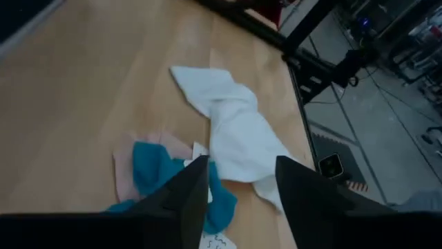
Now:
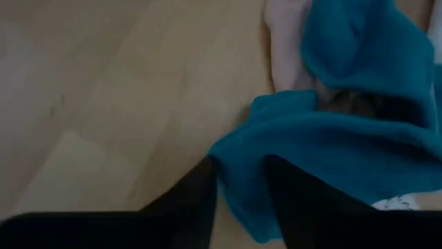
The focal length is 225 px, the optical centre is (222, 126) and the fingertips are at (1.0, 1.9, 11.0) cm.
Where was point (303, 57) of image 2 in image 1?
[133, 178]
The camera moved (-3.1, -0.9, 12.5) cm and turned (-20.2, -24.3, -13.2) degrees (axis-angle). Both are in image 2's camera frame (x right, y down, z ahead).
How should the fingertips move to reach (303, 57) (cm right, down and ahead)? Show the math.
In image 1: (133, 178)
Lens distortion: small
With the camera's turn undone = (133, 178) rotated by (20.2, 24.3, 13.2) degrees = (233, 87)
Disparity in x = 233 - 303 = -70 px
Pixels from centre = 233 - 222 = 11 px
Depth = (focal length * move right - pixels from centre * move ahead) / disparity = (225 * (-3.1) - 11 * 12.5) / (-70) = (-697.5 - 137.5) / (-70) = -835 / (-70) = 11.9 cm
Right of the camera = (x - centre x) * depth / focal length = (303 - 222) * 11.9 / 225 = 4.3 cm
Down from the camera = (y - centre y) * depth / focal length = (57 - 126) * 11.9 / 225 = -3.6 cm
From the fingertips = (right, down, depth) - fingertips = (4.3, -3.6, 11.9) - (1.0, 1.9, 11.0) = (3.3, -5.5, 0.9) cm
Between the fingers? no
